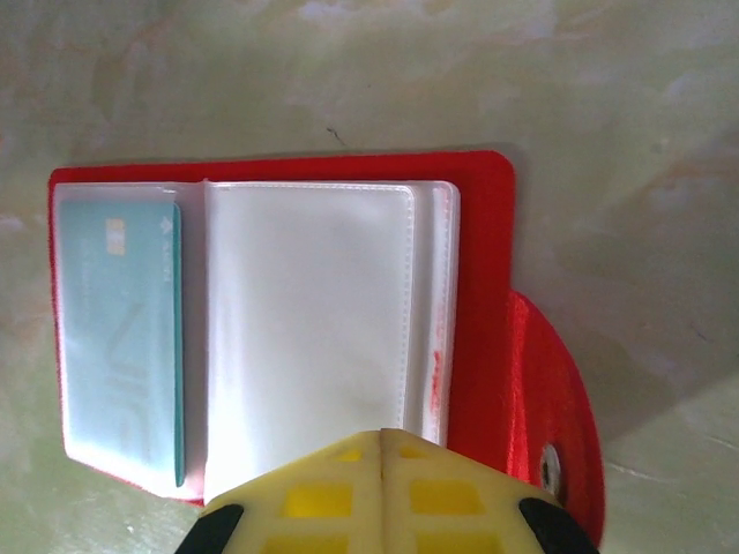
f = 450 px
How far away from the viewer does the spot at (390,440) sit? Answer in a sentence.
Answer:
In camera coordinates, the spot at (390,440) has a depth of 84 mm.
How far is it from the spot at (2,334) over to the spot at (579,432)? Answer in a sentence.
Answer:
The distance of the spot at (2,334) from the spot at (579,432) is about 219 mm.
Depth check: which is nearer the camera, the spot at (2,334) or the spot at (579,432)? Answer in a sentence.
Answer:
Looking at the spot at (2,334) and the spot at (579,432), the camera sits closer to the spot at (579,432).
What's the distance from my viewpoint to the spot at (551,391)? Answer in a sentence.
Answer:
The spot at (551,391) appears at a camera distance of 94 mm.
